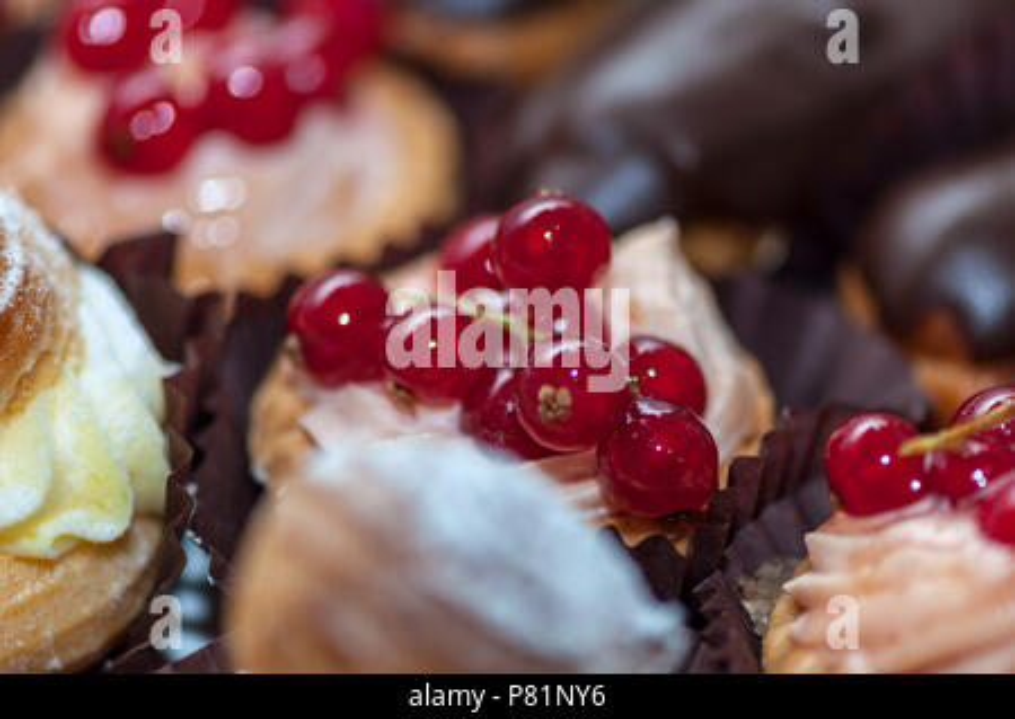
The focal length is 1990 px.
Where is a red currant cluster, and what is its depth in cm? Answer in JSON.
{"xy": [551, 375], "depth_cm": 15.0}
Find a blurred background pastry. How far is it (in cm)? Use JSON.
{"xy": [438, 573], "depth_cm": 13.0}
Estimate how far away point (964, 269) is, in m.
0.20
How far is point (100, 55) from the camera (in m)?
0.22
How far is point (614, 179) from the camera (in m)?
0.21
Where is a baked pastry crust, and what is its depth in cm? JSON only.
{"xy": [298, 442], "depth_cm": 16.9}
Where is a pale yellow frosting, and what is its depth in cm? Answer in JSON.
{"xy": [652, 314], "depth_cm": 17.1}
